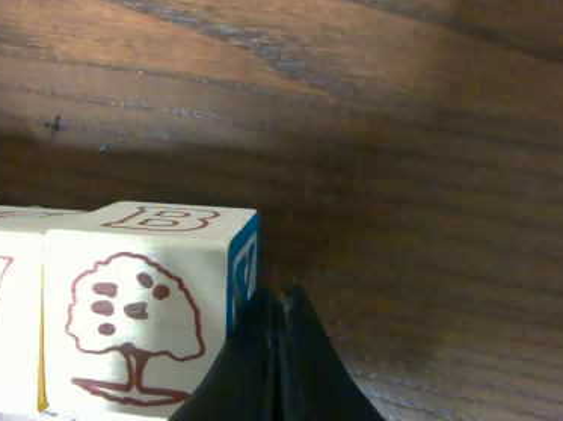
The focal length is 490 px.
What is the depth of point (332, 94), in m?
0.11
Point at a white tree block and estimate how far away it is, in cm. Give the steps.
Pixel: (150, 263)
Edges: (46, 310), (234, 310)
Span in the image = 234 - 46 = 188 px
Actual span ~ 3.1 cm
Depth = focal length * actual span / span in the image = 490 * 3.1 / 188 = 8.1 cm
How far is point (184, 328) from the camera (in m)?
0.08
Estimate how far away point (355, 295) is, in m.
0.10
